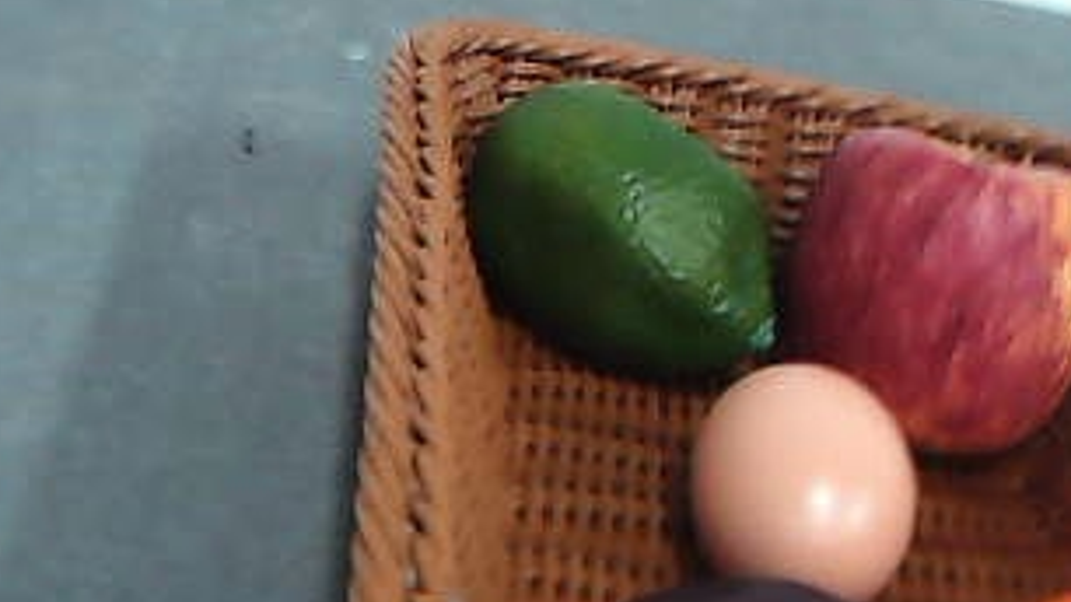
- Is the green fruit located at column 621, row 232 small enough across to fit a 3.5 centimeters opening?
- no
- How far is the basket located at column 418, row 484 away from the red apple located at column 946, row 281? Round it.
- approximately 0.15 meters
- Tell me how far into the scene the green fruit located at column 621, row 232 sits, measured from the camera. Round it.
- approximately 0.35 meters
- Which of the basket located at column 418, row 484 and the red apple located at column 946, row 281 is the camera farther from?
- the red apple
